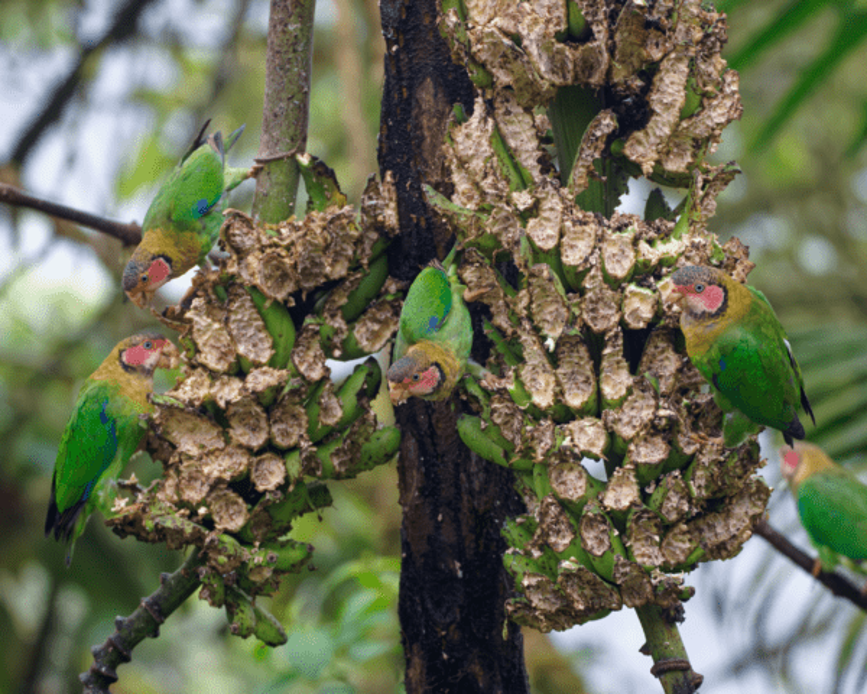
A gripper closing on the green banana at 350,399 needs an opening of about 0.026 m.
In the real world, the longest dimension of the green banana at 350,399 is about 0.083 m.
Taking depth into account, the perching bird at 103,434 and the banana bunch at 272,395 are 0.235 m apart.
